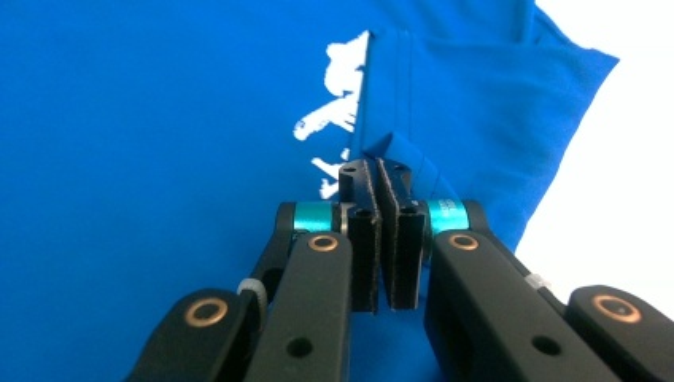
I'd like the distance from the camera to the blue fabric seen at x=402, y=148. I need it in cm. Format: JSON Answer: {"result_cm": 12.2}
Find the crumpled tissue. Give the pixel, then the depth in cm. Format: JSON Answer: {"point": null, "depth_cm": null}
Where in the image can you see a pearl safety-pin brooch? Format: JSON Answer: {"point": null}
